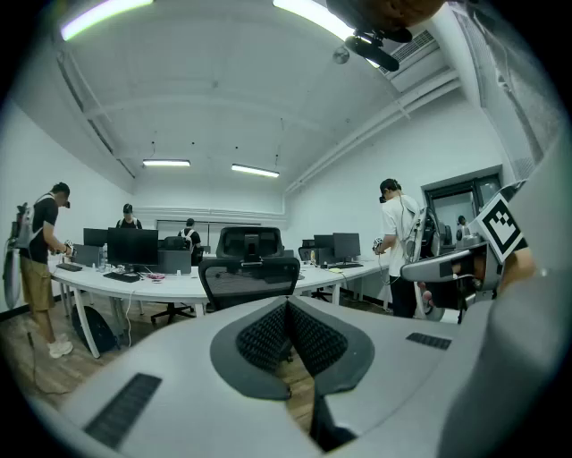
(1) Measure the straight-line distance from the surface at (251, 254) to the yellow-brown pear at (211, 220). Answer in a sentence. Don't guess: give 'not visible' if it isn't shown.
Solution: not visible
(2) Please report the distance between the lens and the surface at (310, 126). Answer in a sentence.
Solution: I'd say 2.40 metres.
(3) is there a person here
Solution: yes
(4) Give me the range from the camera to the surface at (368, 219). Answer in a sentence.
Solution: I'd say 2.20 metres.
